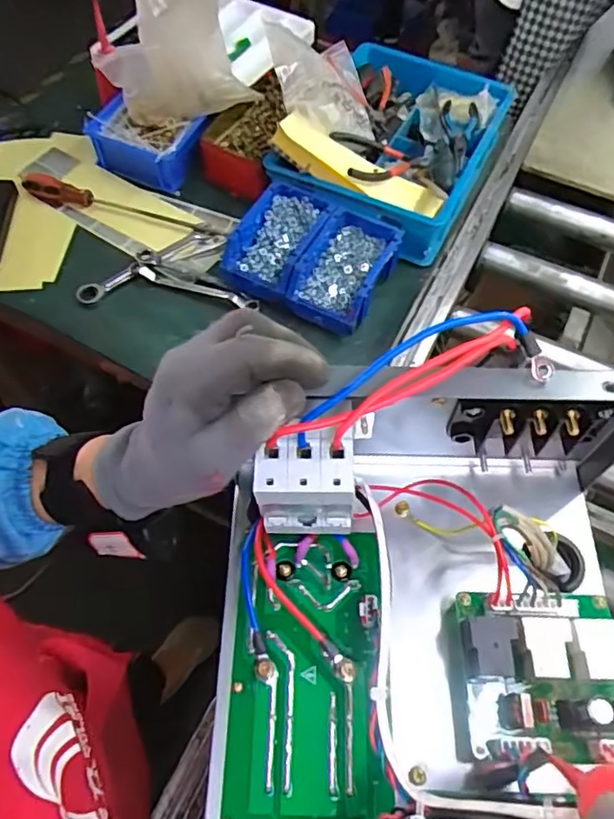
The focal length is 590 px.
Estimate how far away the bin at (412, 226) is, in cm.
93.8
